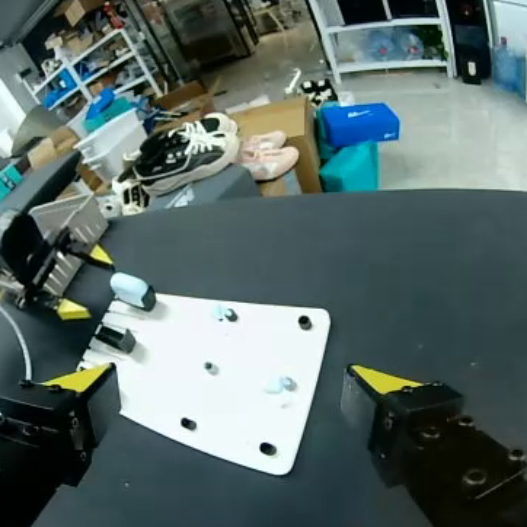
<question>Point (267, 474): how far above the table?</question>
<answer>0.0 cm</answer>
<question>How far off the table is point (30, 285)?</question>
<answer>11.4 cm</answer>
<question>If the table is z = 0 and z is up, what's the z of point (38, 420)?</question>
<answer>21.9 cm</answer>
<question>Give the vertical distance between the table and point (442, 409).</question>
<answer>18.1 cm</answer>
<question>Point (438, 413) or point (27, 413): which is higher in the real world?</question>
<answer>Point (27, 413)</answer>
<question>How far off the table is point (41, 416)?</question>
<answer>21.9 cm</answer>
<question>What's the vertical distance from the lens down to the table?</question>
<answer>26.6 cm</answer>
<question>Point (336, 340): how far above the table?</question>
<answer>0.0 cm</answer>
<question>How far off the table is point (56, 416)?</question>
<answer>21.8 cm</answer>
